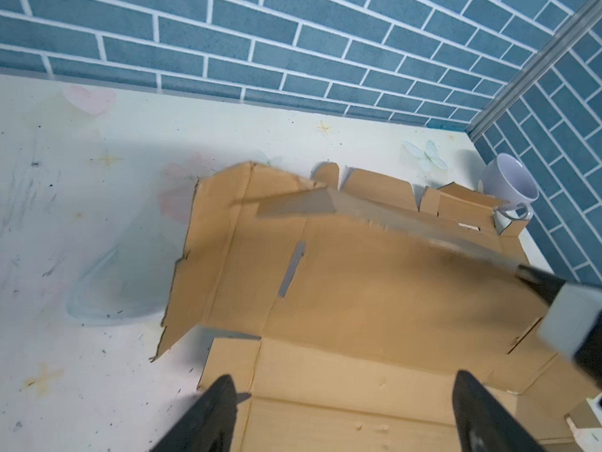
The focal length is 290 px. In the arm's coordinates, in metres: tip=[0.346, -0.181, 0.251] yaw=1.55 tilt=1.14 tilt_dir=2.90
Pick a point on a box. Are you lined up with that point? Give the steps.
Box: at (377, 293)
Going straight down, the gripper lands at: (226, 425)
Error right in the picture ≈ 0.100 m
Error up in the picture ≈ 0.092 m
Picture right, in the arm's axes = (cos(yaw), sin(yaw)) = (cos(1.55), sin(1.55)) = (0.021, 1.000)
Picture up, in the arm's axes = (-sin(yaw), cos(yaw)) = (-1.000, 0.021)
Move = error right × picture right + error up × picture up = 0.100 × (0.021, 1.000) + 0.092 × (-1.000, 0.021) = (-0.090, 0.102) m
New position = tip + move = (0.346, -0.181) + (-0.090, 0.102) = (0.256, -0.079) m
Distance to move = √((-0.090)² + 0.102²) = 0.136 m
Lined up (within 0.02 m)? 0.136 ≥ 0.02, so no
